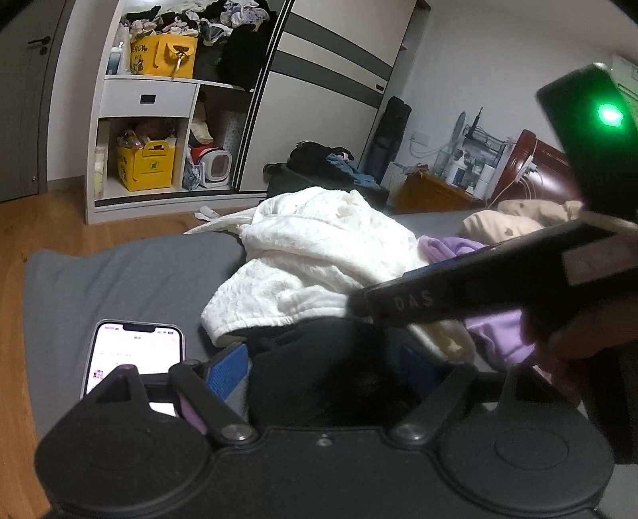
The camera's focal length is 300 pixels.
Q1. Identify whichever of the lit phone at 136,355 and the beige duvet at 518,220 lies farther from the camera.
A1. beige duvet

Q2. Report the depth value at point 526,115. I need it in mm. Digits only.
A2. 1467

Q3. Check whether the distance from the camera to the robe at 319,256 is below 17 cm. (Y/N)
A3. N

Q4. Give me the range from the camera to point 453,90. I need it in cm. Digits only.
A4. 178.5

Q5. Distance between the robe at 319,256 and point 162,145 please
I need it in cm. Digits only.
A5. 160.3

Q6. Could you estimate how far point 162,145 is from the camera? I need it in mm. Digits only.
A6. 1360

